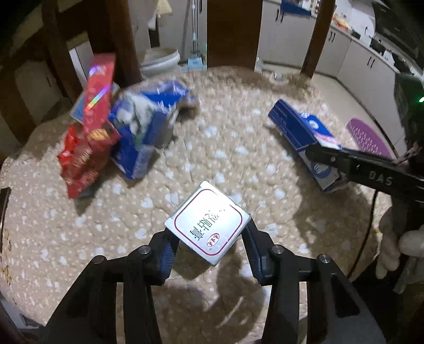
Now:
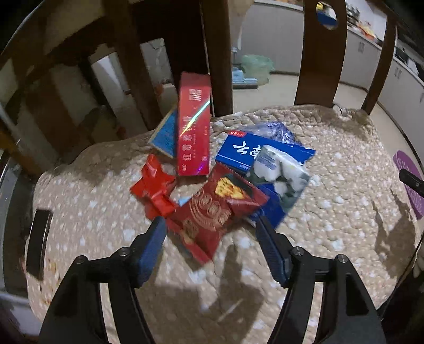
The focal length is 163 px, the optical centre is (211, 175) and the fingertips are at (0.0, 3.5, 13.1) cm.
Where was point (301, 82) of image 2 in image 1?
[212, 46]
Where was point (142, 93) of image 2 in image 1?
[68, 79]
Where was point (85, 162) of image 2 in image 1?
[34, 142]
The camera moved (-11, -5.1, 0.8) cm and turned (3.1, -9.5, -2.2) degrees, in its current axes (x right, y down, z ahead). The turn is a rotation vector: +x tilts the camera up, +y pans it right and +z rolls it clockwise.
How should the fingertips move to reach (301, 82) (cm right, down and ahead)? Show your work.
Same point in image 1: (212, 46)
Lens distortion: too large to triangulate
Depth ≈ 20.8 cm
Right of the camera ≈ 15.2 cm
Down from the camera ≈ -15.6 cm
From the fingertips = (right, down, depth) − fingertips = (15.2, -15.6, 20.8) − (0.0, 3.5, 13.1) = (15.2, -19.1, 7.7) cm
Between the fingers? no
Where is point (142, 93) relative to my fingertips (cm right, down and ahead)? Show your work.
Same point in image 1: (68, 79)
Lens distortion: too large to triangulate
Depth ≈ 17.6 cm
Right of the camera ≈ -8.8 cm
Down from the camera ≈ -10.6 cm
From the fingertips = (right, down, depth) − fingertips = (-8.8, -10.6, 17.6) − (0.0, 3.5, 13.1) = (-8.8, -14.1, 4.5) cm
Between the fingers? no
